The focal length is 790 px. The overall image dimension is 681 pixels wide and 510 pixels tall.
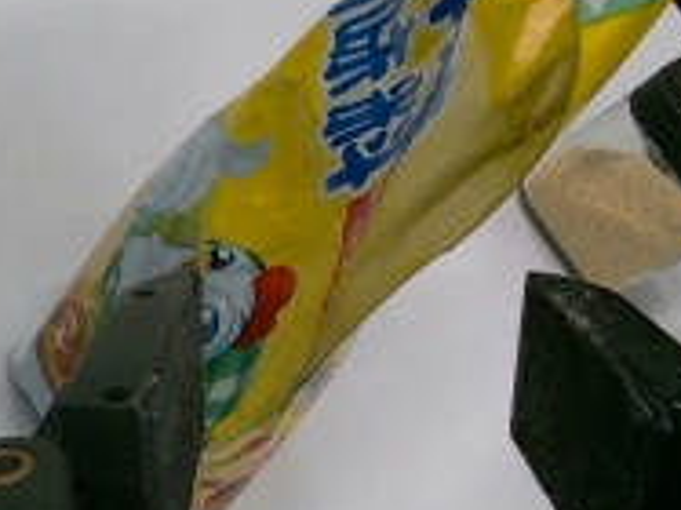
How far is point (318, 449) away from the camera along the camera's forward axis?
0.250 m

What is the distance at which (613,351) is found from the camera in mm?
81

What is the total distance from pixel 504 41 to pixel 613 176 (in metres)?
0.265

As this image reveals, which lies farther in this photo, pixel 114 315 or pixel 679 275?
pixel 679 275

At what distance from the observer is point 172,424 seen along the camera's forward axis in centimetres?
8.5

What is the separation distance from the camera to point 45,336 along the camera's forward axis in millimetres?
178

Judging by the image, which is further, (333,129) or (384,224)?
(333,129)

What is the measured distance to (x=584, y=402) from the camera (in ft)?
0.279

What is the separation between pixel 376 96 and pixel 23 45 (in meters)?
0.161

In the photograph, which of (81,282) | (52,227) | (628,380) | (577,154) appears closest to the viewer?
(628,380)

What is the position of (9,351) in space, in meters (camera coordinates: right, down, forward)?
(-0.089, 0.026, 0.205)

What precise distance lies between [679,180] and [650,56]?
25.1 cm

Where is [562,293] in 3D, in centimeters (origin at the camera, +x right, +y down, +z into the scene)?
(2.6, 0.5, 9.5)

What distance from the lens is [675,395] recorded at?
0.238ft

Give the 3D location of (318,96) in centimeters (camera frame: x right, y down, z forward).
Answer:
(-0.5, -3.1, 15.8)

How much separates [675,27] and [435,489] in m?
0.464

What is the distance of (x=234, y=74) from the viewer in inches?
12.34

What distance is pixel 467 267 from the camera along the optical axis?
34.1cm

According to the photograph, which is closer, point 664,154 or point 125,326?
point 125,326

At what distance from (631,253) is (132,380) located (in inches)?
12.68

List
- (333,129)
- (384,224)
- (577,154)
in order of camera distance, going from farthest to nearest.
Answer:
(577,154), (333,129), (384,224)

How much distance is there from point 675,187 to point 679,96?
0.120ft

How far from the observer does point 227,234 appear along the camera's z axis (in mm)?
150
